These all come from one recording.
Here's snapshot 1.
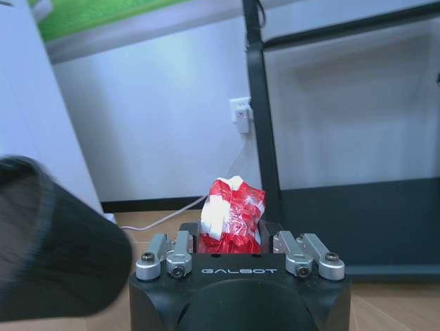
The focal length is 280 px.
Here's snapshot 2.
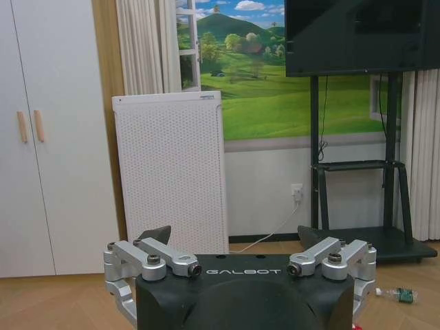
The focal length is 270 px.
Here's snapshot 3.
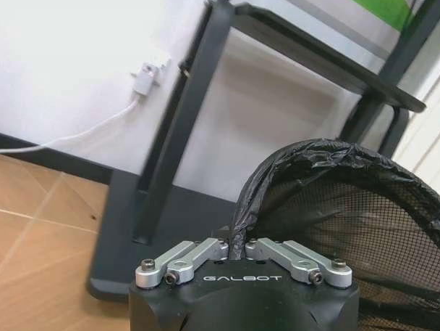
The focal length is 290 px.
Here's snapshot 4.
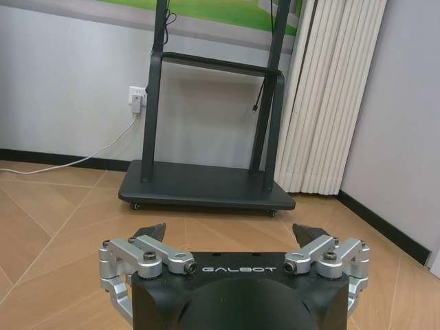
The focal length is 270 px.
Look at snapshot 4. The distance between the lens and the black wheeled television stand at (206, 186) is 113.1 cm.
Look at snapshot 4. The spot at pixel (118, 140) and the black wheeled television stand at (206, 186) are 54.5 cm apart.
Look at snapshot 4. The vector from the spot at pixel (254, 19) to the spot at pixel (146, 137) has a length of 76.2 cm.
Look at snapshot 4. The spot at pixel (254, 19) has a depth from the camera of 125.8 cm.
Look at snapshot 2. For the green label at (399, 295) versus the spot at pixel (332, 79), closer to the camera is the green label at (399, 295).
